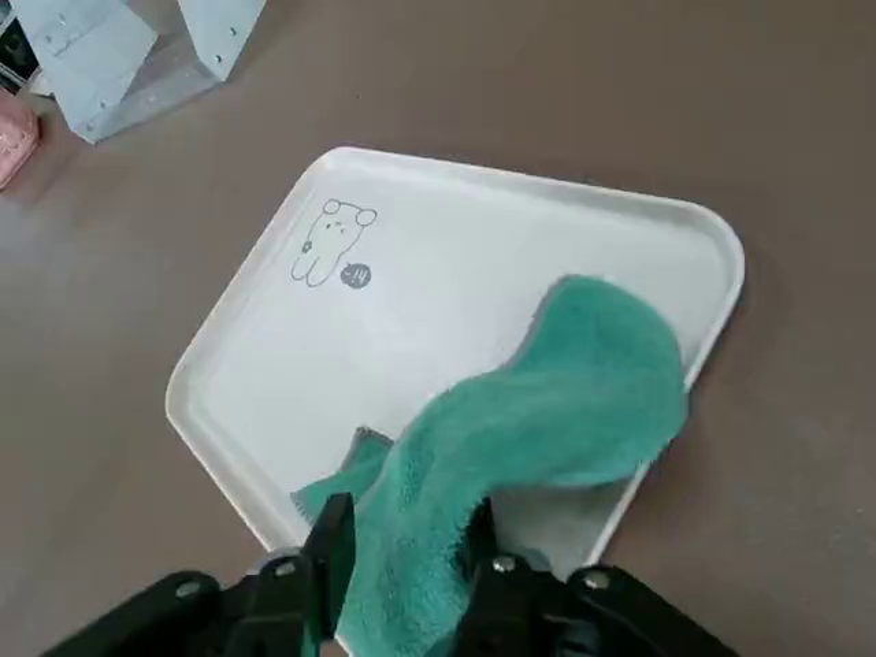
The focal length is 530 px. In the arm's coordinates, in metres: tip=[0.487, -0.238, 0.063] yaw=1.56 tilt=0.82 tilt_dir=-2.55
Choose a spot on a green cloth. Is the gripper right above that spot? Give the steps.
Green cloth: pixel (549, 424)
Spot straight below the gripper: (411, 516)
Error right in the picture ~ 0.041 m
Error up in the picture ~ 0.023 m
Picture right, in the arm's axes = (cos(yaw), sin(yaw)) = (cos(1.56), sin(1.56)) = (0.011, 1.000)
Picture up, in the arm's axes = (-sin(yaw), cos(yaw)) = (-1.000, 0.011)
Move = error right * picture right + error up * picture up = 0.041 * (0.011, 1.000) + 0.023 * (-1.000, 0.011) = (-0.023, 0.041) m
Target = tip + move = (0.487, -0.238) + (-0.023, 0.041) = (0.464, -0.197) m
Length of the move = sqrt((-0.023)**2 + 0.041**2) = 0.047 m
Lined up (within 0.02 m)? 0.047 >= 0.02, so no
